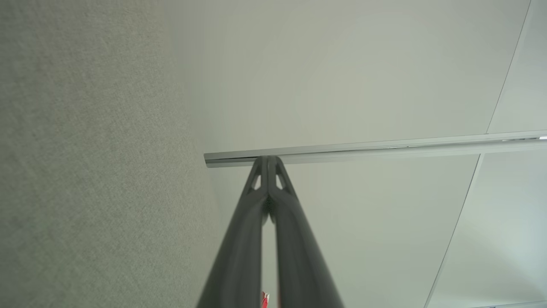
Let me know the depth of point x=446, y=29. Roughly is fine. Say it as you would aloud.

Fifty-seven centimetres

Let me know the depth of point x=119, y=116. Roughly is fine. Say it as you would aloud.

Twenty centimetres

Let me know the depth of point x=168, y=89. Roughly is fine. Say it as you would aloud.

Thirty centimetres

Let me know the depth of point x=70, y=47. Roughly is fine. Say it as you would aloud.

Sixteen centimetres

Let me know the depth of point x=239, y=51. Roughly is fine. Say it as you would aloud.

Sixty-two centimetres

